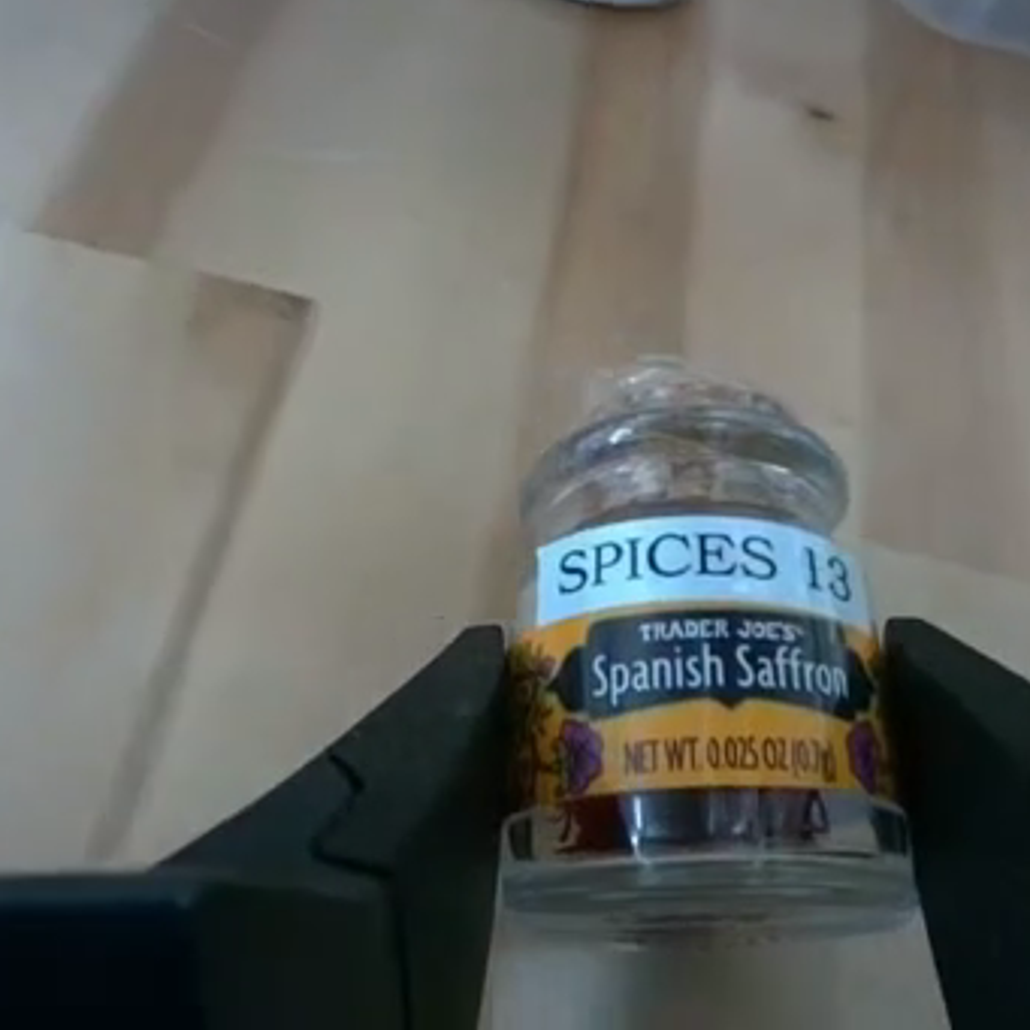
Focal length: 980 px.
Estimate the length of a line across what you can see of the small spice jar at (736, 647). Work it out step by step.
Real span ≈ 3.6 cm
Opposite edges: (510, 660), (878, 639)
Span in pixels = √((878 − 510)² + (660 − 639)²) = 369 px
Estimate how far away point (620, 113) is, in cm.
16.5
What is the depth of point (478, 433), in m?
0.132
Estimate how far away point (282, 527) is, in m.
0.120
